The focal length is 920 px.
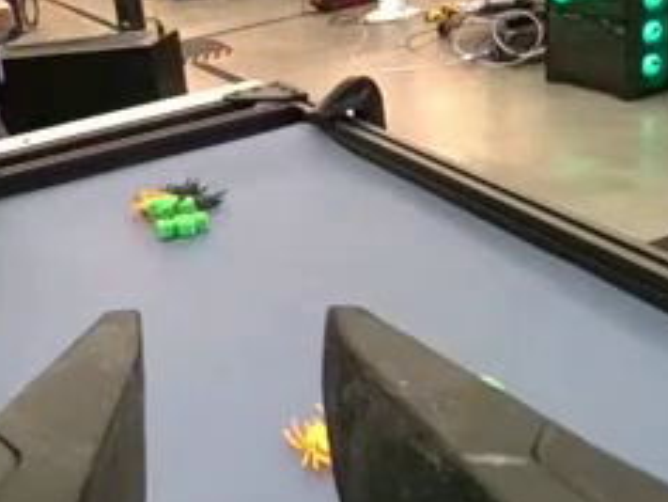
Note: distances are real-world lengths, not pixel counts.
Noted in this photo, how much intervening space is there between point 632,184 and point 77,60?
164.0cm

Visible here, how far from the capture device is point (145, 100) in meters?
2.743

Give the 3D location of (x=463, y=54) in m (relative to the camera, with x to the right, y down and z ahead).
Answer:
(0.574, -0.914, 4.444)

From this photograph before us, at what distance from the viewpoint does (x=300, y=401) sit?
0.427 meters

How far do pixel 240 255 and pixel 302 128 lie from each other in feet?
0.834

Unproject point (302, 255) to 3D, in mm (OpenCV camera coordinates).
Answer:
(-21, 2, 566)

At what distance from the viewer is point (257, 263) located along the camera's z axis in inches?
22.16

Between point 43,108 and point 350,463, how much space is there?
8.859ft

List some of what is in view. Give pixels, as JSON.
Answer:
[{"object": "orange trinket", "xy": [308, 441]}]

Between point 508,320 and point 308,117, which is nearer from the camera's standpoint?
point 508,320

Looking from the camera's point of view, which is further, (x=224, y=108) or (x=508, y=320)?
(x=224, y=108)

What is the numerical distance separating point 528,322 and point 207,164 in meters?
0.341

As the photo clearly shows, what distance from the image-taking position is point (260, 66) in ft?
14.343

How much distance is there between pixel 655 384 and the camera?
0.423 metres

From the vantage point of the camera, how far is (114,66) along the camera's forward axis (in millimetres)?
2674

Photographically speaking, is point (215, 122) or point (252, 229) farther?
point (215, 122)

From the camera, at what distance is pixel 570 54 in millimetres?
3820

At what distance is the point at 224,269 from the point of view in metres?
0.558
